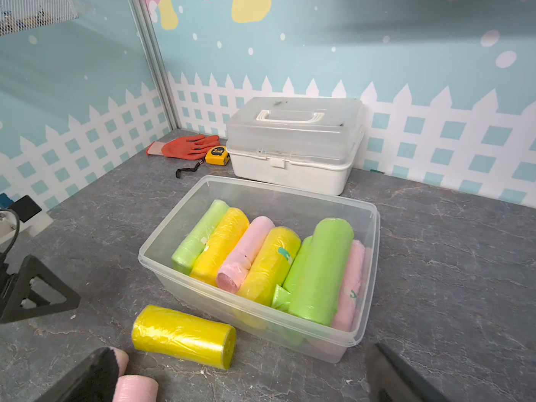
<question>Relative to the gripper's fingertips, which is farther away, the green roll at (x=314, y=305) or the storage box at (x=296, y=209)?
[a] the storage box
[b] the green roll</question>
<answer>[a] the storage box</answer>
<question>Which lateral side of the yellow roll at (x=169, y=331), as seen in the photo, are the fingertips on?
[a] right
[b] left</question>
<answer>[a] right</answer>
<question>Moving the yellow roll at (x=169, y=331) toward the storage box at (x=296, y=209): up or down, as seen in the picture?
[a] up
[b] down</question>
<answer>[a] up</answer>
<question>what's the camera-frame offset from the pink roll at (x=235, y=268) to the green roll at (x=314, y=305) (left/right, up/down, forward/back)?
[a] right 0.09 m, down 0.02 m, back 0.09 m
[b] right 0.09 m, up 0.02 m, back 0.09 m
[c] left 0.09 m, up 0.02 m, back 0.09 m
[d] left 0.09 m, down 0.02 m, back 0.09 m</question>
<answer>[a] right 0.09 m, down 0.02 m, back 0.09 m</answer>
